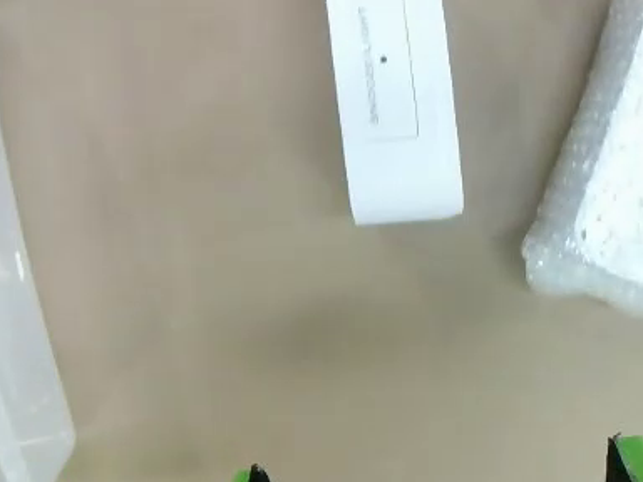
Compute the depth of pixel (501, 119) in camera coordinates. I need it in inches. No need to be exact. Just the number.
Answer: 12
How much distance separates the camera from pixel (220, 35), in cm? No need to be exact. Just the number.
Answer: 31
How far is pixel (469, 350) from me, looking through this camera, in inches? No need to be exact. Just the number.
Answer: 13
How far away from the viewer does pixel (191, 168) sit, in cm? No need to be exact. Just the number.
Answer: 32
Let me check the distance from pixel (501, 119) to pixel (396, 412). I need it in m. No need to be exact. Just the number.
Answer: 0.17
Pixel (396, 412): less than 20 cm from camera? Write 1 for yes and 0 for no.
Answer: 0
